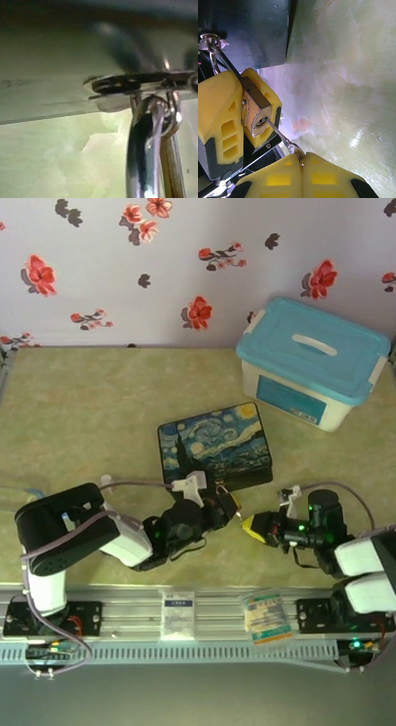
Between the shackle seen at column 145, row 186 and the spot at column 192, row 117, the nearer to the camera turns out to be the shackle seen at column 145, row 186.
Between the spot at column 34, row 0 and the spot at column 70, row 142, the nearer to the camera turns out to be the spot at column 34, row 0.
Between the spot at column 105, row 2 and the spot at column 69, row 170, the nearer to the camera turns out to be the spot at column 105, row 2.
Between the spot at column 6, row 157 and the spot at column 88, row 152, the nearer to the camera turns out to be the spot at column 6, row 157.
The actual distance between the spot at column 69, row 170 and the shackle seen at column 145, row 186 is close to 11.0 cm.
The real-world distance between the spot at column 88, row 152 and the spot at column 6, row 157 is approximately 3.9 cm.
